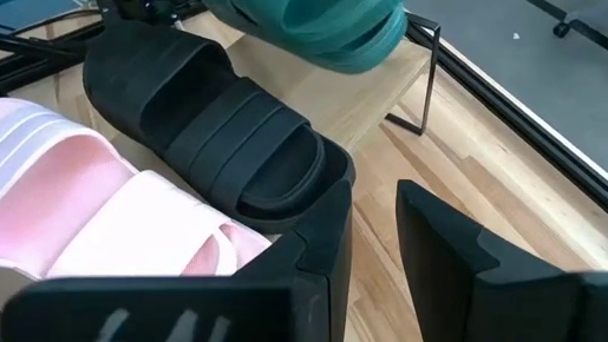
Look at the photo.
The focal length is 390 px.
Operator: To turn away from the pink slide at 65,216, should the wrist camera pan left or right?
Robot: Right.
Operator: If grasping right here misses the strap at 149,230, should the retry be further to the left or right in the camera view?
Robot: Left.
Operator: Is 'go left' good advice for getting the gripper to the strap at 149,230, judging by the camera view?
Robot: Yes.
